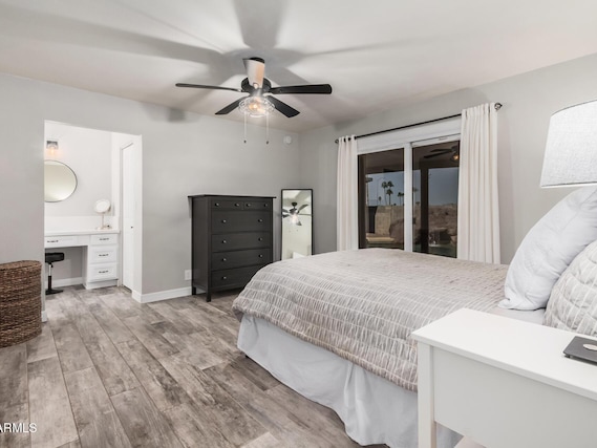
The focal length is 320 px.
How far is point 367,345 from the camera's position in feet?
4.90

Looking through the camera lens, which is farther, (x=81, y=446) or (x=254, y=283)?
(x=254, y=283)

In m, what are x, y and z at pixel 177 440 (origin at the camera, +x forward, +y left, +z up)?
(1.55, 0.59, -1.06)

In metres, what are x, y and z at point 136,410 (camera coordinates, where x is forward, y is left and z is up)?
(1.78, 0.90, -1.04)

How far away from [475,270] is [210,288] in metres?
2.89

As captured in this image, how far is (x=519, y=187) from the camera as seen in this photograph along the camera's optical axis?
9.96ft

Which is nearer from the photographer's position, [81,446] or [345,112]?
[81,446]

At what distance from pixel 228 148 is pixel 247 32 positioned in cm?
237

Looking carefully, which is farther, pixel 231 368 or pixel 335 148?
pixel 335 148

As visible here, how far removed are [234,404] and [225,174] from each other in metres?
3.27

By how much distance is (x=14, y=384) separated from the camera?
6.67 ft

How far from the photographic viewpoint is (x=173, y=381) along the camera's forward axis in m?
2.08

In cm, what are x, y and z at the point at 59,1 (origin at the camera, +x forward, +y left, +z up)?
(195, 147, 136)

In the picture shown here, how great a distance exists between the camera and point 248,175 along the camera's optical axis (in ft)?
15.6

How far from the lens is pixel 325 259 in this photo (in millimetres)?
2444

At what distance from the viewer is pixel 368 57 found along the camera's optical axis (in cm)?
268

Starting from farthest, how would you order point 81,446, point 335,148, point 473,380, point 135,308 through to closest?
point 335,148, point 135,308, point 81,446, point 473,380

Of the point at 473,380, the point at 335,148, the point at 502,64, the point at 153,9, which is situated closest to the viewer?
the point at 473,380

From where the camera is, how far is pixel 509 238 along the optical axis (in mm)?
3123

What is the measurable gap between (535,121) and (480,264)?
160 centimetres

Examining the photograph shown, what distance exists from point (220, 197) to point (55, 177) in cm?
278

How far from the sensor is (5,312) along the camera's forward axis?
263 cm

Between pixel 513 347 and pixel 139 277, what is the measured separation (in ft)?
13.2
